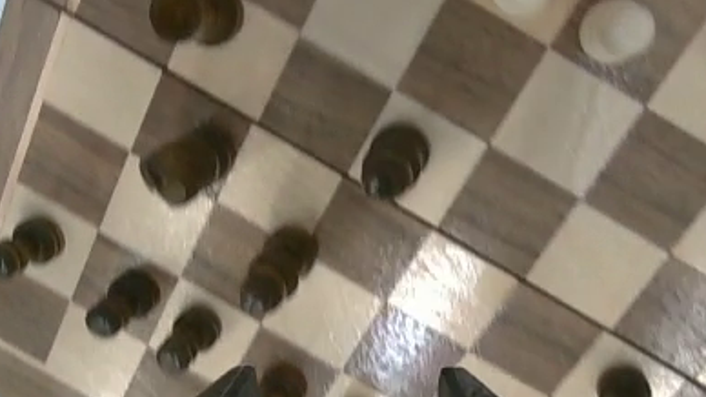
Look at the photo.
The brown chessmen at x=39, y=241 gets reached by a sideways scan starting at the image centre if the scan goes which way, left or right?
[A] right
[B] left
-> B
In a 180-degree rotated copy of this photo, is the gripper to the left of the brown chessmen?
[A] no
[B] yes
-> B
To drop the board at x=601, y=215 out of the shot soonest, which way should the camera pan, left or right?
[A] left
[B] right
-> A
